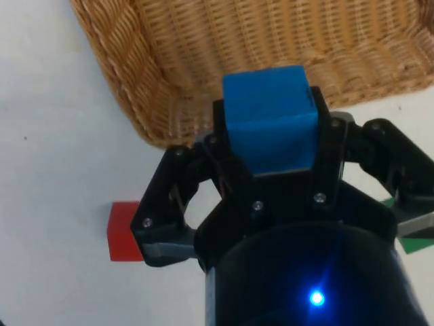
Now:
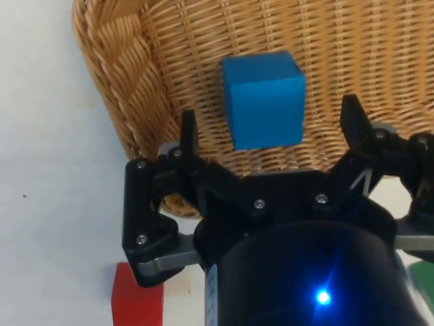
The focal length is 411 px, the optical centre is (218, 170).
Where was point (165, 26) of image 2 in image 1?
out of view
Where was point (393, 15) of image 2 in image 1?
out of view
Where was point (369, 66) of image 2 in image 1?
[326, 9]
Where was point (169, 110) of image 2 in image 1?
[148, 53]
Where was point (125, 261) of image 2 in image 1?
[119, 200]
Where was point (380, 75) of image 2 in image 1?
[337, 18]
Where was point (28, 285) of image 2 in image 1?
[32, 224]
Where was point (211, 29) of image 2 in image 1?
out of view
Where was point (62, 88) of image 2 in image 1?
[54, 35]
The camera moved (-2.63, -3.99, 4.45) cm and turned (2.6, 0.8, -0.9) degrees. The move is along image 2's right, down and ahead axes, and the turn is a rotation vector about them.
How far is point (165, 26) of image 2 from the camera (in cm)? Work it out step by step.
Same point in image 1: out of view, so can't triangulate
Estimated depth: about 29.1 cm
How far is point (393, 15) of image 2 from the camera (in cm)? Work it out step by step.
Same point in image 1: out of view, so can't triangulate
Estimated depth: about 29.7 cm
